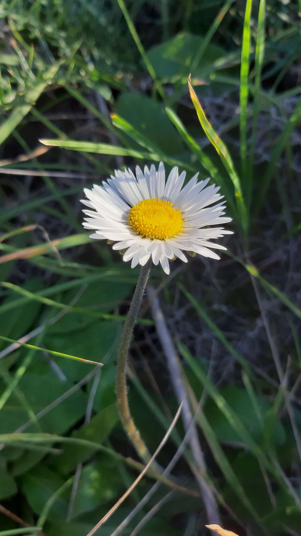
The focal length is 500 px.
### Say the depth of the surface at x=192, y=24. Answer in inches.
4.9 in from the camera.

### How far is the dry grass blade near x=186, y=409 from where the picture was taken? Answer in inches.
Looks like 4.0 in.

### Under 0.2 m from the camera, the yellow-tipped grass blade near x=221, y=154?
Yes.

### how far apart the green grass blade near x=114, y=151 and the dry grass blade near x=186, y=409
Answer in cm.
Approximately 5.3 cm.

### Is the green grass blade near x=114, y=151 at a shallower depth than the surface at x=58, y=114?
Yes.

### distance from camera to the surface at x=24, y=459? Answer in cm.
Around 9.3 cm.

